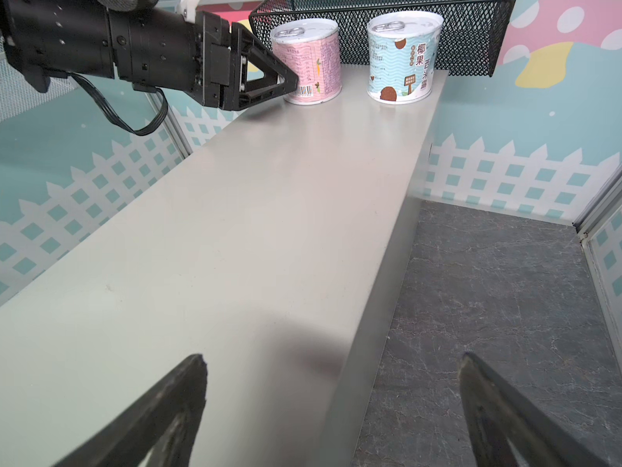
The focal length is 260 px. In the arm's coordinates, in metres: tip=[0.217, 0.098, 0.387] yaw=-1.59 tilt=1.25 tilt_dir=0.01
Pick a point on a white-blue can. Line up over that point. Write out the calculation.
White-blue can: at (404, 33)
Where the gripper would land: (334, 396)
Error right in the picture ≈ 0.073 m
Error up in the picture ≈ 0.260 m
Picture right, in the arm's axes = (cos(yaw), sin(yaw)) = (cos(-1.59), sin(-1.59)) = (-0.019, -1.000)
Picture up, in the arm's axes = (-sin(yaw), cos(yaw)) = (1.000, -0.019)
Move = error right × picture right + error up × picture up = 0.073 × (-0.019, -1.000) + 0.260 × (1.000, -0.019) = (0.259, -0.078) m
New position = tip + move = (0.217, 0.098) + (0.259, -0.078) = (0.476, 0.020) m
Length of the move = √(0.259² + (-0.078)²) = 0.270 m
Lined up before moving (within 0.02 m)? 0.270 ≥ 0.02, so no
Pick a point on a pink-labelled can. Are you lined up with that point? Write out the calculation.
Pink-labelled can: at (305, 39)
Where the gripper would land: (334, 396)
Error right in the picture ≈ -0.021 m
Error up in the picture ≈ 0.281 m
Picture right, in the arm's axes = (cos(yaw), sin(yaw)) = (cos(-1.59), sin(-1.59)) = (-0.019, -1.000)
Picture up, in the arm's axes = (-sin(yaw), cos(yaw)) = (1.000, -0.019)
Move = error right × picture right + error up × picture up = -0.021 × (-0.019, -1.000) + 0.281 × (1.000, -0.019) = (0.281, 0.016) m
New position = tip + move = (0.217, 0.098) + (0.281, 0.016) = (0.498, 0.114) m
Length of the move = √(0.281² + 0.016²) = 0.281 m
Lined up (within 0.02 m)? 0.281 ≥ 0.02, so no
